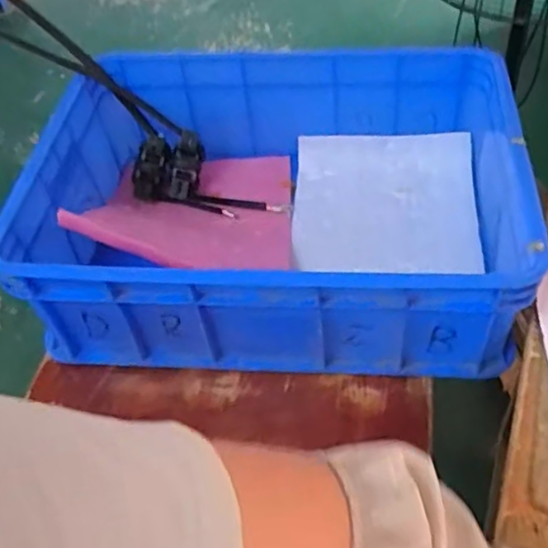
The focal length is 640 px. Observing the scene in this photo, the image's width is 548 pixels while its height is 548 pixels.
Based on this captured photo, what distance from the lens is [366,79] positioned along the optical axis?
92.1 centimetres

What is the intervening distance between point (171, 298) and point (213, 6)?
2.343 meters

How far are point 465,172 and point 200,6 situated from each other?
83.49 inches

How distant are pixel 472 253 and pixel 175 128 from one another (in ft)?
1.613

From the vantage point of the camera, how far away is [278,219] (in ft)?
3.205

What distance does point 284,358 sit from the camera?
0.818 metres

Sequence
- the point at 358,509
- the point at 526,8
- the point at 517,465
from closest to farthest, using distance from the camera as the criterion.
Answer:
the point at 358,509
the point at 517,465
the point at 526,8

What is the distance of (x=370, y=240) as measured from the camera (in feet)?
3.045

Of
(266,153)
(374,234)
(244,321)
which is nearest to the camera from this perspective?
(244,321)

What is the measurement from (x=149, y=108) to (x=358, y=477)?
0.812m

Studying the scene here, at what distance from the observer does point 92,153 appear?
3.256ft

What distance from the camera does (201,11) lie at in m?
2.718

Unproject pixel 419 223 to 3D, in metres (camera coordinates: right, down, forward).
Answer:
(0.214, -0.075, 0.927)

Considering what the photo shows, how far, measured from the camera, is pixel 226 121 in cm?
101.8

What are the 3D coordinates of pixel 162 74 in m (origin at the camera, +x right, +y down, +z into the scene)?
(-0.168, -0.300, 0.946)

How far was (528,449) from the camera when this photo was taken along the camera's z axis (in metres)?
0.638

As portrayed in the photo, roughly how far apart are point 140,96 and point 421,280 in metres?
0.561

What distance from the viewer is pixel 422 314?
697mm

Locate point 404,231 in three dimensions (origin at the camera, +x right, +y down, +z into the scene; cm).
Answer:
(19.2, -6.3, 92.6)

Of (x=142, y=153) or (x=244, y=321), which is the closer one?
(x=244, y=321)

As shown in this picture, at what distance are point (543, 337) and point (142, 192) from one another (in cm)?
62.9

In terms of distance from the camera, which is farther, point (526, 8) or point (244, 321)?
point (526, 8)

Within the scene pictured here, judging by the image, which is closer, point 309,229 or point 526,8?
point 309,229
